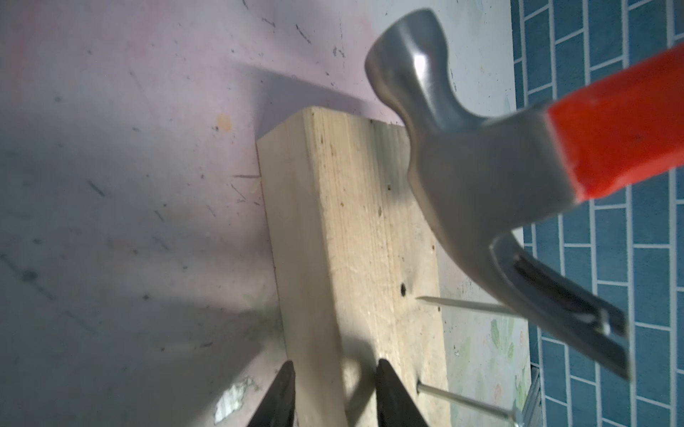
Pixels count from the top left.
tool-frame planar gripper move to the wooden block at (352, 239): 0.7 cm right, 4.3 cm up
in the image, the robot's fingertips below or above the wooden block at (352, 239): below
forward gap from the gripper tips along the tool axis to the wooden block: 1.7 cm
